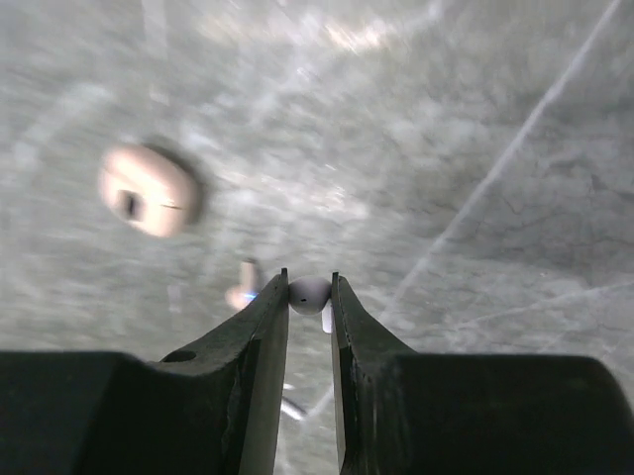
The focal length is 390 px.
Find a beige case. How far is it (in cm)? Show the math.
Location: (146, 190)
Endpoints: (102, 168), (191, 212)
Size in the image = √((191 - 102)² + (212 - 168)²) = 99 px
Actual size ≈ 5.4 cm
Distance from the camera = focal length · actual size / size in the image = 390 · 5.4 / 99 = 21.3 cm
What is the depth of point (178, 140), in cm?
21.9
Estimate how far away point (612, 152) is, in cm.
15.7
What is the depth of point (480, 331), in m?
0.202
